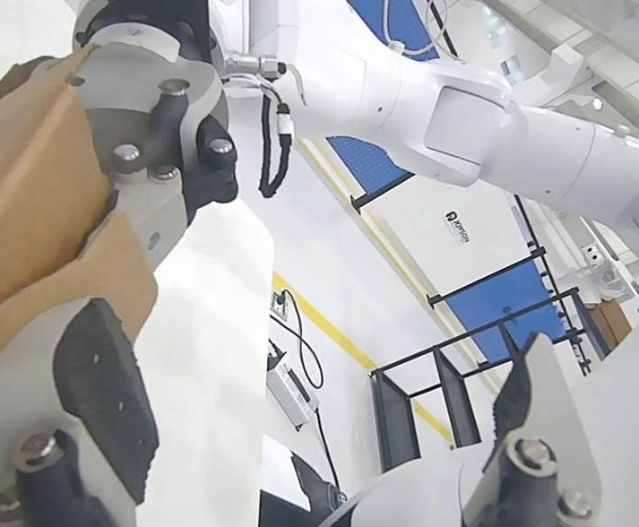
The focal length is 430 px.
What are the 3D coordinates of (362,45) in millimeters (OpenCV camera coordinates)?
(32, -163, 340)

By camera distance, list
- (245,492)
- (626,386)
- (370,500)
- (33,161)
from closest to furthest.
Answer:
1. (33,161)
2. (626,386)
3. (245,492)
4. (370,500)

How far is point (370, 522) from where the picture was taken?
0.511 meters

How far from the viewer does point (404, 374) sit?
2.674 meters

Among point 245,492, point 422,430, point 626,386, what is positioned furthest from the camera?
point 422,430

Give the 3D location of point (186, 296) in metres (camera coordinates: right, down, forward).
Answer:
(-0.148, 0.036, 0.475)

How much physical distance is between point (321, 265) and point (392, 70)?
7.088ft

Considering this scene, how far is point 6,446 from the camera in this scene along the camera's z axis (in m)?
0.073

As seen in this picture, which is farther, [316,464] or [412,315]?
[412,315]

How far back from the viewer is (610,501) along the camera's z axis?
1.078 ft

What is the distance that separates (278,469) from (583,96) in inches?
231.72

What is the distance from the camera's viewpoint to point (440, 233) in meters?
3.787

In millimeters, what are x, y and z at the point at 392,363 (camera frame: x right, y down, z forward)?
(426, 577, 2453)

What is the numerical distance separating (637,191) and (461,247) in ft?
11.670

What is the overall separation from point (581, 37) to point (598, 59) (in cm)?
39.4

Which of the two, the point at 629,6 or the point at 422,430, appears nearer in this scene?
the point at 422,430

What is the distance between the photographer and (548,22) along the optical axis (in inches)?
208.90

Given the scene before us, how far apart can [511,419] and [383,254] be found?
3.589m

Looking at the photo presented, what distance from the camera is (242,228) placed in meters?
0.663

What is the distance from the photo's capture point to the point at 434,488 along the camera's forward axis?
1.521ft

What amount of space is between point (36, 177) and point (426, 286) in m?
4.112

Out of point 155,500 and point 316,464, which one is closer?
point 155,500

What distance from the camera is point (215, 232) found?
588 mm
